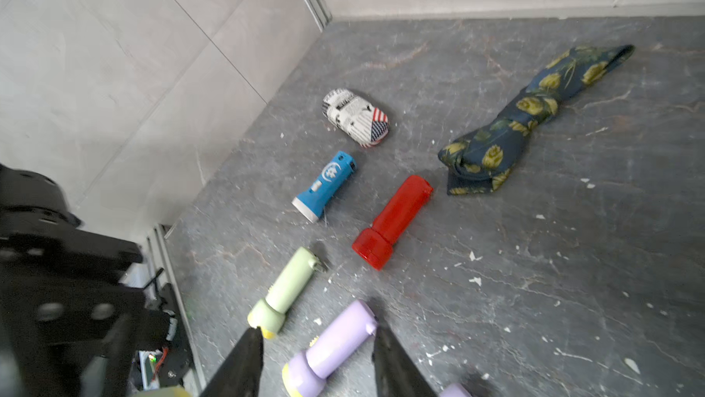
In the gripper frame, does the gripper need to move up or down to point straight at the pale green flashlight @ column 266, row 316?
down
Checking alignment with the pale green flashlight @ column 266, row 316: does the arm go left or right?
left
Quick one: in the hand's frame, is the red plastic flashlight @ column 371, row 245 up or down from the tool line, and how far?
down: 10.5 centimeters
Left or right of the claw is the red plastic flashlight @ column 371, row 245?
right
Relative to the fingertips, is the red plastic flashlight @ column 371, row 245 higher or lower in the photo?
higher
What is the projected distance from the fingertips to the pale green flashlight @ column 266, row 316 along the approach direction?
17.6 centimeters
